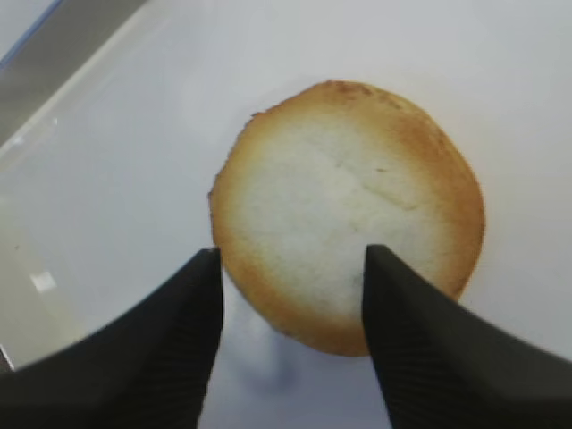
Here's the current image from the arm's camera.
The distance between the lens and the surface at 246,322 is 18.5 centimeters.
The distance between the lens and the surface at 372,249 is 11.6 centimeters.
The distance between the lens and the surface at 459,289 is 14.7 centimeters.
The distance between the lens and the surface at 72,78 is 20.1 centimeters.
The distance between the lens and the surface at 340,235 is 15.3 centimeters.
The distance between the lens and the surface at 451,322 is 7.8 centimeters.
